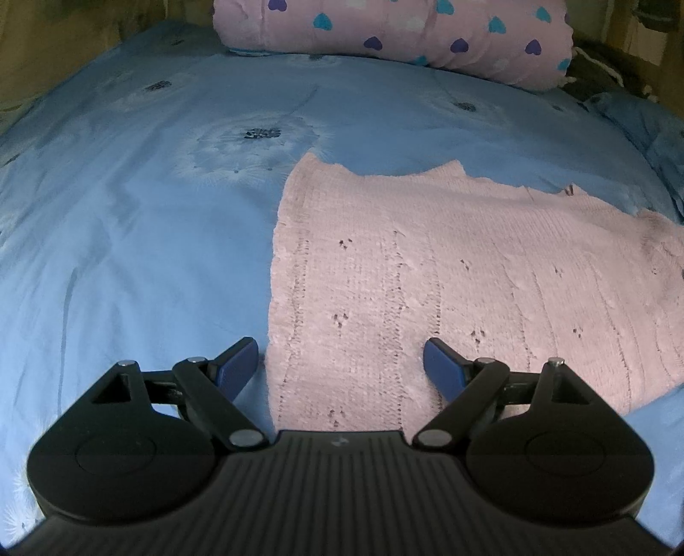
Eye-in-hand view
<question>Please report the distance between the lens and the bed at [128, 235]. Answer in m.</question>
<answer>~0.228 m</answer>
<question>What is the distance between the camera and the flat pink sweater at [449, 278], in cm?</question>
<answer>~18.5 cm</answer>
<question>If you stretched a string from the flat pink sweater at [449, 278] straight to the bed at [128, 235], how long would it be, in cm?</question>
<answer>~25.2 cm</answer>
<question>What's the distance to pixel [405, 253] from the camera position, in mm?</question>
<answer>~194 mm</answer>
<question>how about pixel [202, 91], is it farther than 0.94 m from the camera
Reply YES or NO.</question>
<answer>NO</answer>
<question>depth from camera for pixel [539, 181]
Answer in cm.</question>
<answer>~31.8 cm</answer>
